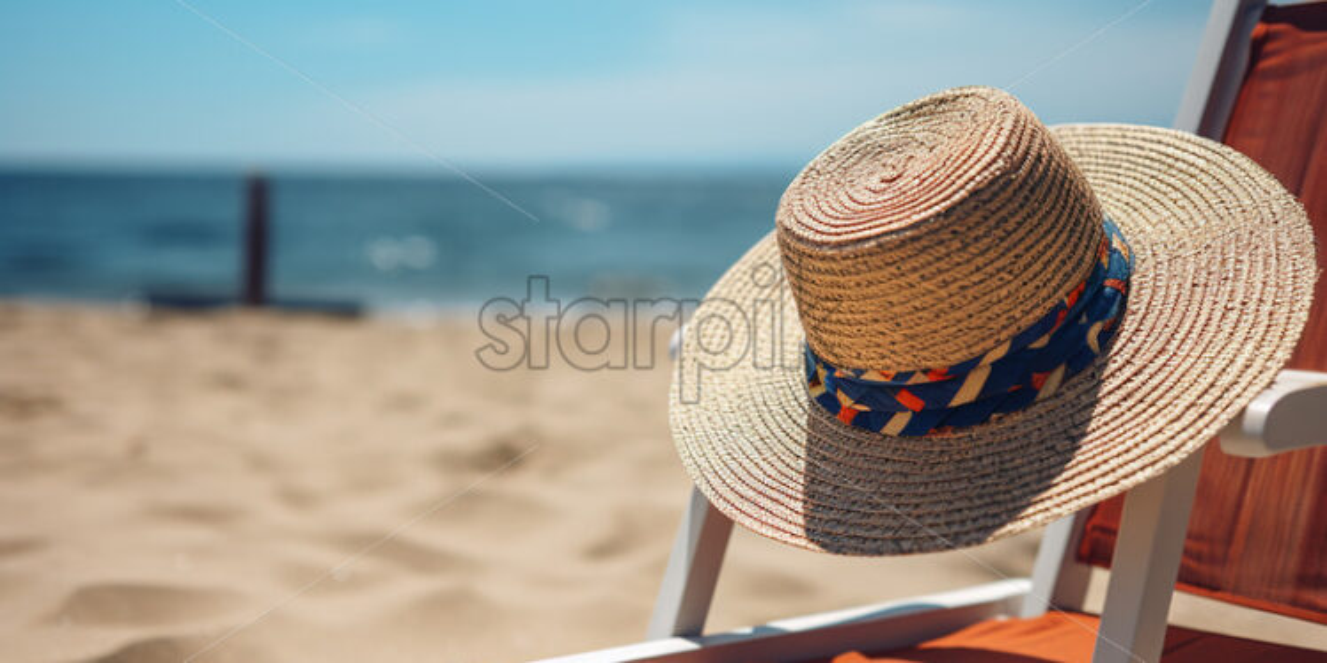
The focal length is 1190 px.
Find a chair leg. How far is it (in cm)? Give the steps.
Position in the image: (690, 571)
Opposite edges: (669, 637), (708, 500)
Size in pixels = sqrt((708 - 669)^2 + (637 - 500)^2) = 142 px
Actual size ≈ 9.9 cm
Depth = focal length * actual size / size in pixels = 1190 * 9.9 / 142 = 83.0 cm
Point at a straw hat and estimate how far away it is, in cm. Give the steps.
Position in the image: (985, 327)
Opposite edges: (676, 428), (1304, 220)
Size in pixels = sqrt((1304 - 676)^2 + (428 - 220)^2) = 662 px
Actual size ≈ 37.4 cm
Depth = focal length * actual size / size in pixels = 1190 * 37.4 / 662 = 67.2 cm
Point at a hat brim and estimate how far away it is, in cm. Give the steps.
Position in the image: (1052, 444)
Opposite edges: (706, 491), (1313, 257)
Size in pixels = sqrt((1313 - 706)^2 + (491 - 257)^2) = 651 px
Actual size ≈ 37.0 cm
Depth = focal length * actual size / size in pixels = 1190 * 37.0 / 651 = 67.6 cm
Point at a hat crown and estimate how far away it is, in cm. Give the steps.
Position in the image: (934, 233)
Opposite edges: (795, 296), (1075, 169)
Size in pixels = sqrt((1075 - 795)^2 + (296 - 169)^2) = 307 px
Actual size ≈ 17.2 cm
Depth = focal length * actual size / size in pixels = 1190 * 17.2 / 307 = 66.7 cm
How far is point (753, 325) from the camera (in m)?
0.879
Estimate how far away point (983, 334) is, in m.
0.653
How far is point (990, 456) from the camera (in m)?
0.659
